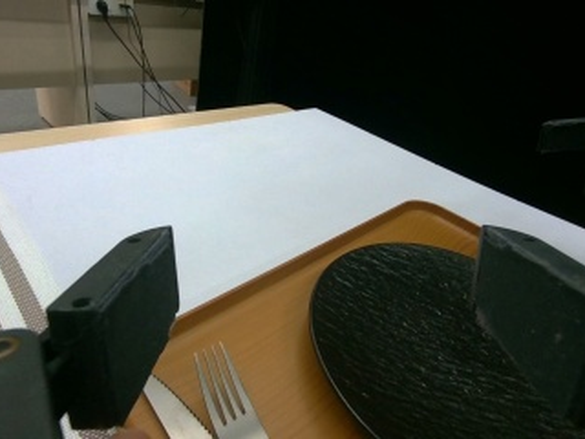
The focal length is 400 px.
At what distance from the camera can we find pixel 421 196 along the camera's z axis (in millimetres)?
502

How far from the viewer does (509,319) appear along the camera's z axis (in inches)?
3.40

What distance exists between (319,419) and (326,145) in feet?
1.424

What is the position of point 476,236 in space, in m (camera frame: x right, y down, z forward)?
(0.200, 0.019, 0.428)

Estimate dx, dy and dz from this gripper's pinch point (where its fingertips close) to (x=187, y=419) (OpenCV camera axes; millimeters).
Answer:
(-66, 98, 95)

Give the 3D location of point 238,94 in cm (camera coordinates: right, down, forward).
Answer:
(-19.4, -45.2, 143.2)

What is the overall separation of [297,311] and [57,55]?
1.558 metres

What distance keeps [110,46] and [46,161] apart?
1.320 metres

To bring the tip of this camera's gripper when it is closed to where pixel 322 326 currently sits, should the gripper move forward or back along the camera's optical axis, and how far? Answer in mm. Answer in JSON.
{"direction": "forward", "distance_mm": 141}

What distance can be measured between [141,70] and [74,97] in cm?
28.3

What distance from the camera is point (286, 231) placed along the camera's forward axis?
0.383 metres

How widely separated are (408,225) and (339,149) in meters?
0.206

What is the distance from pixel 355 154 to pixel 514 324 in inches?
20.20

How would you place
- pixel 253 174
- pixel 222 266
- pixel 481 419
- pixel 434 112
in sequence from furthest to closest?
pixel 434 112, pixel 253 174, pixel 222 266, pixel 481 419

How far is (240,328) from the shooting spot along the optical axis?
0.270 metres

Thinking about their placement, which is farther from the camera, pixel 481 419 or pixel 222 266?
pixel 222 266

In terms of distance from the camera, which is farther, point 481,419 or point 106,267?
point 481,419

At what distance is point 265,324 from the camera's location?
276mm

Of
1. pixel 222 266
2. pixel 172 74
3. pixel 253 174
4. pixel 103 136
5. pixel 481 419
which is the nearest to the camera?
pixel 481 419

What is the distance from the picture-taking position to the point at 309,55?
1262 mm

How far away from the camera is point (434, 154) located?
3.385 feet

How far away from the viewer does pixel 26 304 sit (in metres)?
0.257

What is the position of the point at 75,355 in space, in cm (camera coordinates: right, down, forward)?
(-3.4, 2.2, 6.3)

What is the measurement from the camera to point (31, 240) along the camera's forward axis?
0.309m

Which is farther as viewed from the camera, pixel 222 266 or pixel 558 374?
pixel 222 266

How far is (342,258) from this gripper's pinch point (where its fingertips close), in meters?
0.207

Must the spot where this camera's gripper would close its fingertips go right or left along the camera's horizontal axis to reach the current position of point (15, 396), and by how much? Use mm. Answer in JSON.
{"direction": "left", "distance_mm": 43}
